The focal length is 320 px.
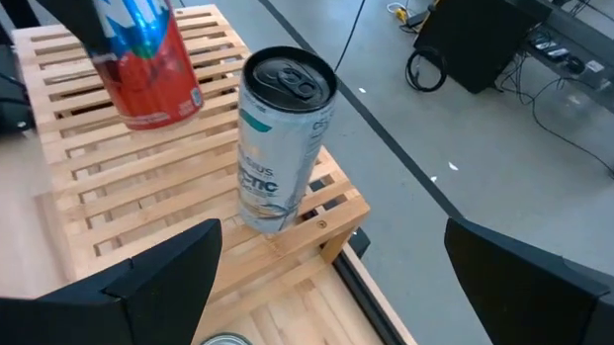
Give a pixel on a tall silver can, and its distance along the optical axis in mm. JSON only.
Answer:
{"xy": [281, 143], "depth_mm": 186}

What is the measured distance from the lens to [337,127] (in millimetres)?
1795

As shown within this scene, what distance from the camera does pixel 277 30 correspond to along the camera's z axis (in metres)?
2.227

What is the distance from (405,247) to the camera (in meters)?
1.442

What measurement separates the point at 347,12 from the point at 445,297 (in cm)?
218.5

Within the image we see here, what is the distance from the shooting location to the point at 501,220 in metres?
1.638

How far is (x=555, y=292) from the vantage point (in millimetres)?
65

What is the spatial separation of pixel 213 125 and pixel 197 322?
288 millimetres

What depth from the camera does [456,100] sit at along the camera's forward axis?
214.7 cm

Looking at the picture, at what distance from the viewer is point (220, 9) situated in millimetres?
2254

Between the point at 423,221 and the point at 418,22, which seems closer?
the point at 423,221

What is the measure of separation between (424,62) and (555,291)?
249.9cm

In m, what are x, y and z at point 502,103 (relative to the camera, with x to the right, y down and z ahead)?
(1.371, -0.485, 2.230)

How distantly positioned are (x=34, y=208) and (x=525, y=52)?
2692mm

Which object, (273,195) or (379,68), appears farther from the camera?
(379,68)

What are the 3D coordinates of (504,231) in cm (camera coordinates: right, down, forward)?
(99.7, 29.9, 160.1)

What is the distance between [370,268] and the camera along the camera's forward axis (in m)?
1.356

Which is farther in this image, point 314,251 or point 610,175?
point 610,175
